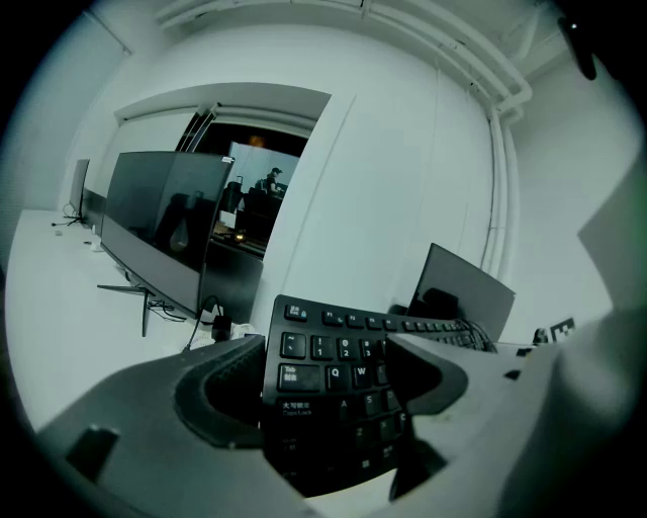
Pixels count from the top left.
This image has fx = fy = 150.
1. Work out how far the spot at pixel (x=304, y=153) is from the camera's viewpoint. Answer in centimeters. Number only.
50.4
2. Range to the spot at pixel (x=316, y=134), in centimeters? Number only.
50.1
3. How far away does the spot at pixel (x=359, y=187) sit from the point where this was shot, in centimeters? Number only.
55.3
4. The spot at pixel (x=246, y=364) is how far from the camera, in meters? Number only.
0.064
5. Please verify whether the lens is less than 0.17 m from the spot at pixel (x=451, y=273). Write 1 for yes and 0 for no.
0
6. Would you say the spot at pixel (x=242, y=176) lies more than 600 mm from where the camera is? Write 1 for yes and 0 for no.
1
